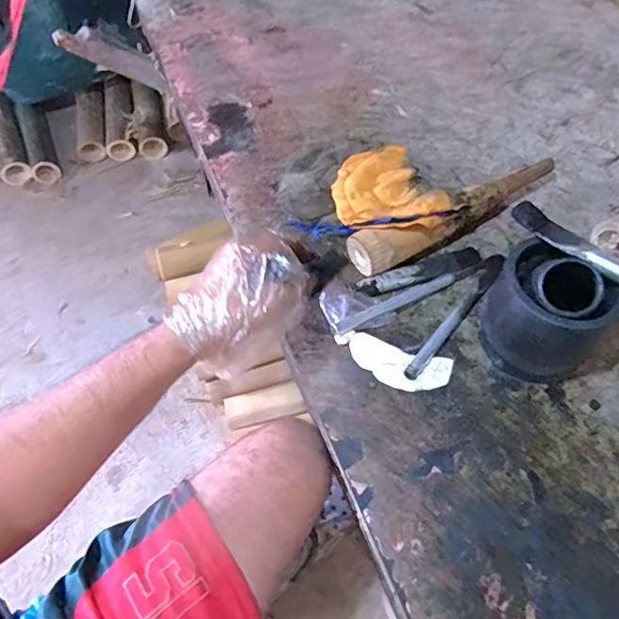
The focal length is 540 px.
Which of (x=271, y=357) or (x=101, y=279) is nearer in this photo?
(x=271, y=357)

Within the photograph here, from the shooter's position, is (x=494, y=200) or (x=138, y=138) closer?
(x=494, y=200)

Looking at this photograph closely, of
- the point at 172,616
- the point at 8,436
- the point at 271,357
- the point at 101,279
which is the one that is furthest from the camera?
the point at 101,279

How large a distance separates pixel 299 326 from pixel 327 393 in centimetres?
8.1

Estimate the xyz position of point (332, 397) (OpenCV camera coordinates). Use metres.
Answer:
(0.023, 0.086, 0.524)

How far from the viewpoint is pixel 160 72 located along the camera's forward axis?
3.274ft

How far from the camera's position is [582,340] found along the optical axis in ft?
1.607

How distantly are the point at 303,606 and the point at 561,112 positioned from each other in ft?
2.778

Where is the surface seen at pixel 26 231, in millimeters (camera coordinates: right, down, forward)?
(-705, -194, 1339)

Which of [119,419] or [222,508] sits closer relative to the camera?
[119,419]

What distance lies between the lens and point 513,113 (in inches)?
29.51

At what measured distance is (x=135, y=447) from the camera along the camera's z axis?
1.061 m

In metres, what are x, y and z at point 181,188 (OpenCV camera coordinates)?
(-0.327, -0.310, 1.374)

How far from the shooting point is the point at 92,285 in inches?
49.02

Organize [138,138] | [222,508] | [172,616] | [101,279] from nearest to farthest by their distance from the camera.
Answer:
[172,616]
[222,508]
[101,279]
[138,138]

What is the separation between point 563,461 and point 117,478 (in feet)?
2.738

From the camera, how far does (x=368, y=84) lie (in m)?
0.782

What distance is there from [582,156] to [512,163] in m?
0.091

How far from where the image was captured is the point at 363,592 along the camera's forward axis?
89.3cm

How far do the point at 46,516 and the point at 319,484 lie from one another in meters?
0.243

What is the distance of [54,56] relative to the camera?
4.359 feet

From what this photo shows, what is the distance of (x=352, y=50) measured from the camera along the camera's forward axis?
82.7 cm

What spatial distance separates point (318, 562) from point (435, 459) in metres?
0.511
